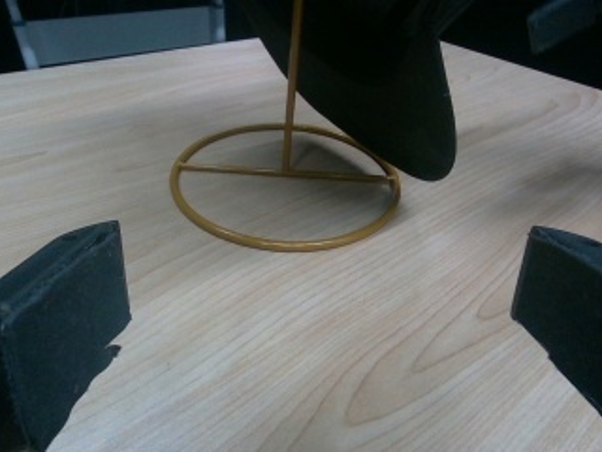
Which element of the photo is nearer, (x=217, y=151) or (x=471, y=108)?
(x=217, y=151)

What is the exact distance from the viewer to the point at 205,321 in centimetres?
19.0

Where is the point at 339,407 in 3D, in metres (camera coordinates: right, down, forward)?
(0.015, 0.072, 0.162)

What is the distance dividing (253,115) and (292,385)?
10.56 inches

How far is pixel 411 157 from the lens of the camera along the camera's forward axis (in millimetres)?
236

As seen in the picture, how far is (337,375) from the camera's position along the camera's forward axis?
0.173 m

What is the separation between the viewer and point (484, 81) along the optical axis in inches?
19.38

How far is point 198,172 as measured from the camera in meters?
0.288

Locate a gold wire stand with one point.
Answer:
[286, 185]

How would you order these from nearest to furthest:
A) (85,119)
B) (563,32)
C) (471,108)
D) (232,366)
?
(232,366)
(563,32)
(85,119)
(471,108)

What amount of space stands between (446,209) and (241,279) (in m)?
0.148

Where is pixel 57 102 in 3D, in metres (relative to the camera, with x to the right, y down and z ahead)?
(-0.229, -0.116, 0.371)

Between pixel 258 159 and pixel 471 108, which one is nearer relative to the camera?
pixel 258 159

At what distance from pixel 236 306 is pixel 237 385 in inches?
1.64

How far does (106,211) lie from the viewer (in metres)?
0.248

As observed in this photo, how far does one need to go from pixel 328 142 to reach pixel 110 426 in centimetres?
25.7

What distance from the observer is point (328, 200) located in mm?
274

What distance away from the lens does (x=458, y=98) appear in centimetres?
44.3
